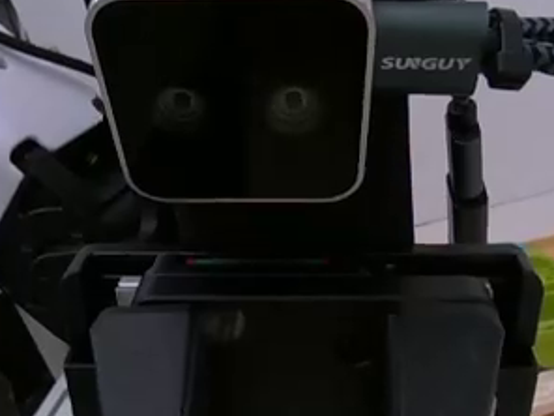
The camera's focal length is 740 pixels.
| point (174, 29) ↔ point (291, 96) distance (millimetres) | 21 |
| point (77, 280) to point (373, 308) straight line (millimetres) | 62 |
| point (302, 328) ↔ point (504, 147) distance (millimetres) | 682 |
